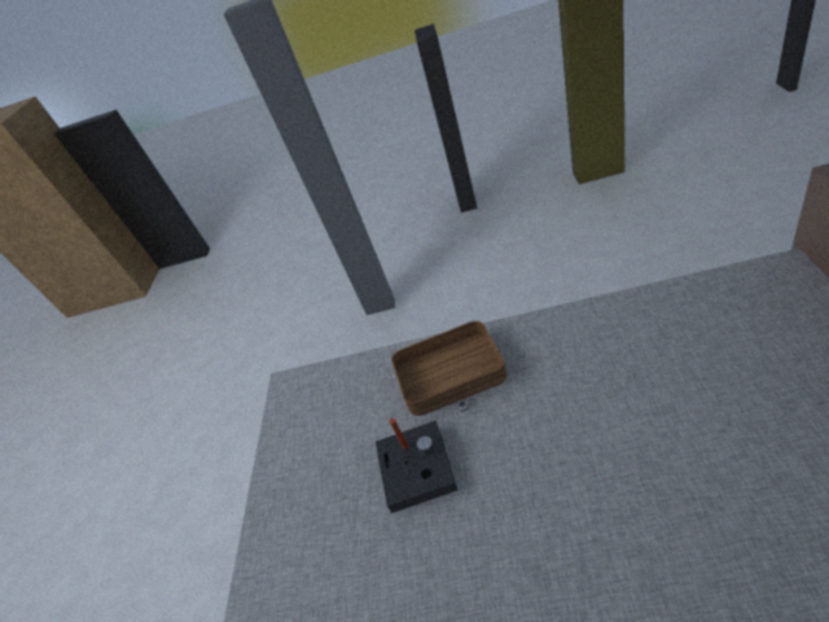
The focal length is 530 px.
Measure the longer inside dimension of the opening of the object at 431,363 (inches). Roughly 5.0 in
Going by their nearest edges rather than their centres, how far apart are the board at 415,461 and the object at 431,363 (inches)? Roughly 1.0 in
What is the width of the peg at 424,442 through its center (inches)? Roughly 0.6 in
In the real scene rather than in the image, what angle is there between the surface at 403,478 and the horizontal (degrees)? Roughly 0 degrees
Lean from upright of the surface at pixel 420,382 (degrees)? Roughly 90 degrees
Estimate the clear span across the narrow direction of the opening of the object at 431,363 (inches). Roughly 3.5 in
